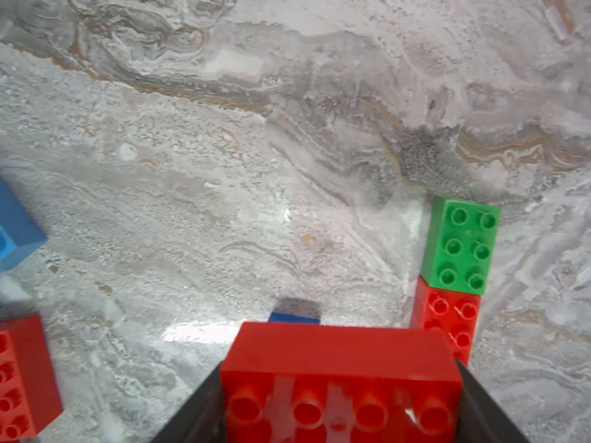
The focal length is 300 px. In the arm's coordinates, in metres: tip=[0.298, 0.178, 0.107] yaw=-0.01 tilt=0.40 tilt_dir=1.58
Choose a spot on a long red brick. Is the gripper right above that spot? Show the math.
Long red brick: at (343, 406)
Going straight down, the gripper lands at: (337, 376)
Offset right in the image ≈ 0.001 m
Offset up in the image ≈ 0.004 m
Image right, in the arm's axes = (cos(yaw), sin(yaw)) = (cos(-0.01), sin(-0.01)) = (1.000, -0.010)
Image up, in the arm's axes = (-sin(yaw), cos(yaw)) = (0.010, 1.000)
Move = offset right × image right + offset up × image up = 0.001 × (1.000, -0.010) + 0.004 × (0.010, 1.000) = (0.001, 0.004) m
New position = tip + move = (0.298, 0.178) + (0.001, 0.004) = (0.299, 0.182) m
Distance to move = √(0.001² + 0.004²) = 0.004 m
Lined up (within 0.02 m)? 0.004 < 0.02, so yes
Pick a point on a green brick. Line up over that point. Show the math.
Green brick: at (461, 246)
Going straight down, the gripper lands at: (337, 376)
Offset right in the image ≈ 0.066 m
Offset up in the image ≈ 0.027 m
Image right, in the arm's axes = (cos(yaw), sin(yaw)) = (cos(-0.01), sin(-0.01)) = (1.000, -0.010)
Image up, in the arm's axes = (-sin(yaw), cos(yaw)) = (0.010, 1.000)
Move = offset right × image right + offset up × image up = 0.066 × (1.000, -0.010) + 0.027 × (0.010, 1.000) = (0.066, 0.026) m
New position = tip + move = (0.298, 0.178) + (0.066, 0.026) = (0.364, 0.204) m
Distance to move = √(0.066² + 0.026²) = 0.071 m
Lined up before moving (within 0.02 m)? 0.071 ≥ 0.02, so no
